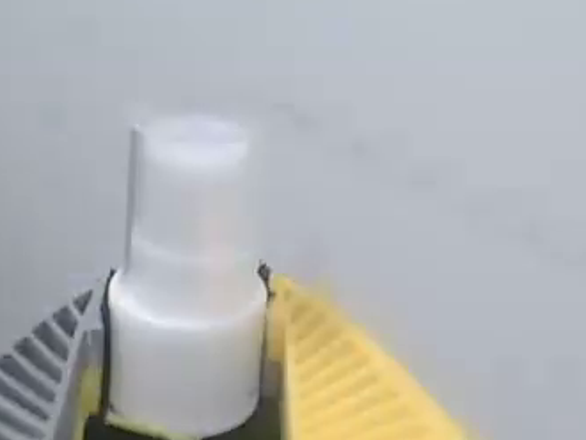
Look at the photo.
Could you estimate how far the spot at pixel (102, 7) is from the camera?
57.8 cm.
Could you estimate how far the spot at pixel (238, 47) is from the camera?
50.9 cm.
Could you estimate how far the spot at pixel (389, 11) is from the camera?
44.5 cm.
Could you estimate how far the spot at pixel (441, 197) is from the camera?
44.0 cm.
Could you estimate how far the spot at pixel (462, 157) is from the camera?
43.0 cm.
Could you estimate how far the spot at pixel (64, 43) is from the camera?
60.6 cm.
